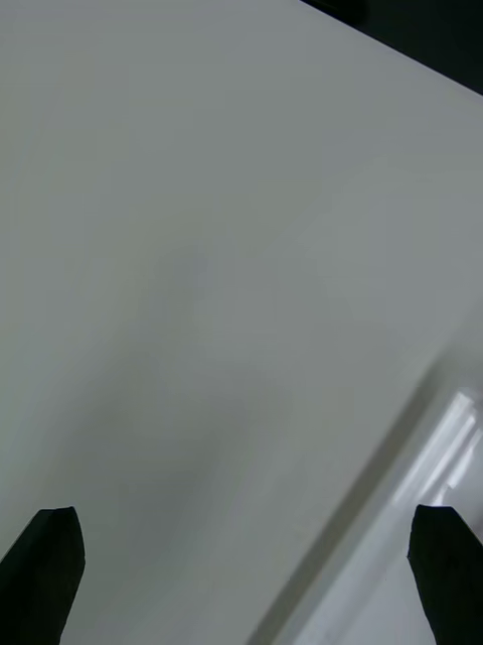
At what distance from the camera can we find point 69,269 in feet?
1.141

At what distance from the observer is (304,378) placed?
306mm

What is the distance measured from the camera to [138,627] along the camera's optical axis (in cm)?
30.0

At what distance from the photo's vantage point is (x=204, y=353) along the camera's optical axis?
0.320m

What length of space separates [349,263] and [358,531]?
0.659 ft

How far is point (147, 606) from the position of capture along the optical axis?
0.989 feet

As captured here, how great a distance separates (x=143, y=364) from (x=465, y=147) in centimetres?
31.2

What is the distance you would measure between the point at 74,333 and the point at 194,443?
0.140 meters

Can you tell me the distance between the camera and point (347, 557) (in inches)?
11.20

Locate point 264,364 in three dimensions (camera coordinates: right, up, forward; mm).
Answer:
(22, -32, 312)

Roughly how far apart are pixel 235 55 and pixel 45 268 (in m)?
0.256

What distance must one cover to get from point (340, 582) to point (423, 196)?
0.979ft

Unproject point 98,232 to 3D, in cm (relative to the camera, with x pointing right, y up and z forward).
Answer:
(-12.2, 8.1, 34.9)

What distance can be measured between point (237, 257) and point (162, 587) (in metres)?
0.265

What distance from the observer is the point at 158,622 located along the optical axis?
29.9 cm

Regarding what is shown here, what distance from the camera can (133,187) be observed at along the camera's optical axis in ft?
1.147

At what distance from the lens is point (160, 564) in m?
0.304

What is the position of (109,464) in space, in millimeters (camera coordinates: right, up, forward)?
(-103, -114, 320)
